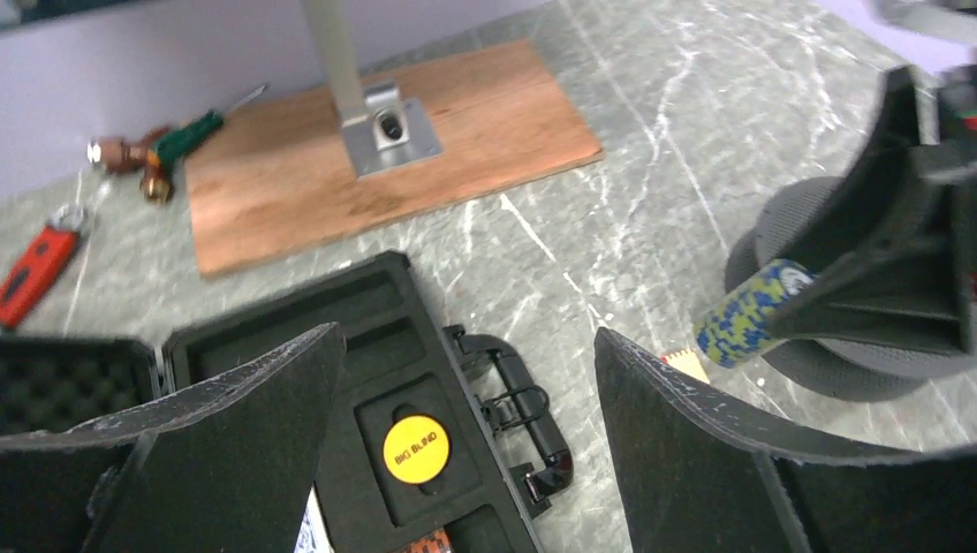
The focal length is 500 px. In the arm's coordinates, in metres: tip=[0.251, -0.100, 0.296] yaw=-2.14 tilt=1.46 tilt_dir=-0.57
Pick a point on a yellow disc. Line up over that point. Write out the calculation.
Yellow disc: pixel (415, 444)
Going straight down, the gripper lands at: (478, 484)
Offset right in the image: about -0.047 m
Offset up in the image: about 0.029 m
Image right, in the arm's axes = (cos(yaw), sin(yaw)) = (cos(-2.14), sin(-2.14)) = (-0.539, -0.842)
Image up, in the arm's axes = (-sin(yaw), cos(yaw)) = (0.842, -0.539)
Move = offset right * image right + offset up * image up = -0.047 * (-0.539, -0.842) + 0.029 * (0.842, -0.539) = (0.050, 0.024) m
Target = tip + move = (0.251, -0.100) + (0.050, 0.024) = (0.301, -0.076) m
Length of the move = sqrt(0.050^2 + 0.024^2) = 0.055 m
Lined up before the move (within 0.02 m)? 0.055 >= 0.02, so no
